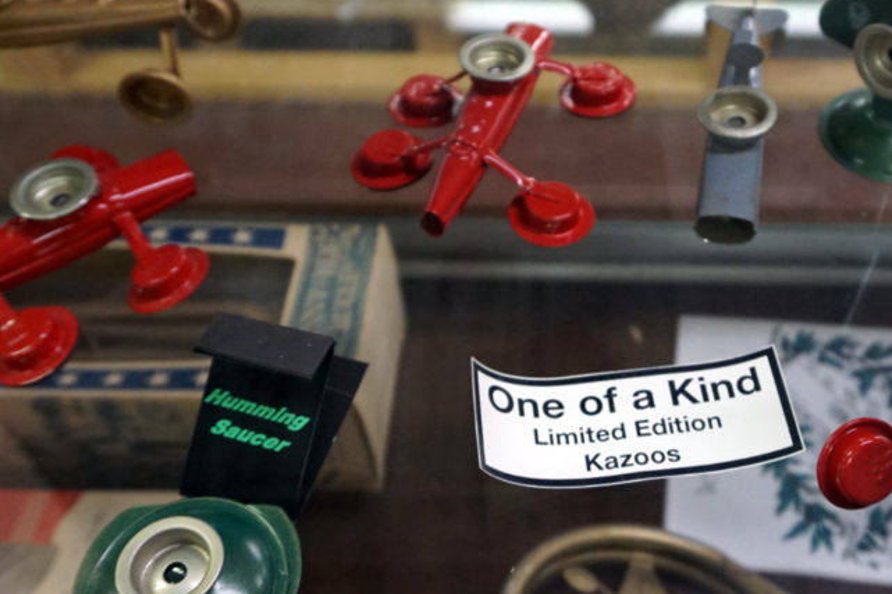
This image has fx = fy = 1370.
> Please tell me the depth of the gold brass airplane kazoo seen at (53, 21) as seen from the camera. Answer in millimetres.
Along the camera's viewing axis, the gold brass airplane kazoo seen at (53, 21) is 473 mm out.
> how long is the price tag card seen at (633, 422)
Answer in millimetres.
From one end to the other, the price tag card seen at (633, 422) is roughly 91 mm.
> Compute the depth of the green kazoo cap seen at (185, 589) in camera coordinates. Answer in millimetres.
The depth of the green kazoo cap seen at (185, 589) is 351 mm.
